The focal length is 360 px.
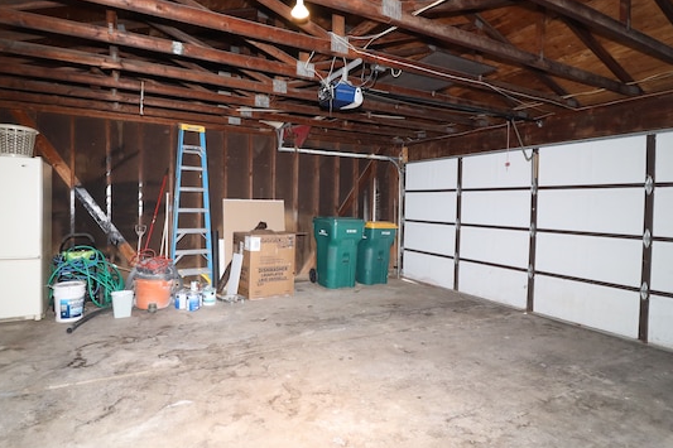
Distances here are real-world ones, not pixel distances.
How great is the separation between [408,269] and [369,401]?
4.19 m

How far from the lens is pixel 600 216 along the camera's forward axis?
151 inches

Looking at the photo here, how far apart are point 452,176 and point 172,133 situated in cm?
402

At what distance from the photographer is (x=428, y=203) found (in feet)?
19.3

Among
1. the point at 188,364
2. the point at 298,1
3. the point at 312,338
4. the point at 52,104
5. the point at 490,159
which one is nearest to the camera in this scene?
the point at 298,1

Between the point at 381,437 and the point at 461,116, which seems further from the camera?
the point at 461,116

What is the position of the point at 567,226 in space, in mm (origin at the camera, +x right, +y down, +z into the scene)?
(2478, 28, 4120)

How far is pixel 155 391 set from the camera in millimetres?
2124

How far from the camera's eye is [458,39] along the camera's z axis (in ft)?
7.82

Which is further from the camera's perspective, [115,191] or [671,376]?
[115,191]

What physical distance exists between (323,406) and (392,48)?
9.86 ft

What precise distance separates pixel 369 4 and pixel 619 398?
112 inches

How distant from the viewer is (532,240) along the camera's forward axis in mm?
4459

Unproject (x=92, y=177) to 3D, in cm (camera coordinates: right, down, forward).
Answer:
(-305, -58, 428)

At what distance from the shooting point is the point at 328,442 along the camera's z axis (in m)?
1.77

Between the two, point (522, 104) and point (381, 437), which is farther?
point (522, 104)

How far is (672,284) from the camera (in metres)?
3.38

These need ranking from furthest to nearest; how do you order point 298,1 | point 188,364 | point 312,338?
1. point 312,338
2. point 188,364
3. point 298,1

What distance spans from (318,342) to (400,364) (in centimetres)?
71

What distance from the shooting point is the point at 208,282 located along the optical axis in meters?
4.62

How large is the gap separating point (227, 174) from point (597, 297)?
4601 mm

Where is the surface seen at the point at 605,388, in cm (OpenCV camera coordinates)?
(177, 109, 254)

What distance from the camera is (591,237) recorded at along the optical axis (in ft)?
12.8
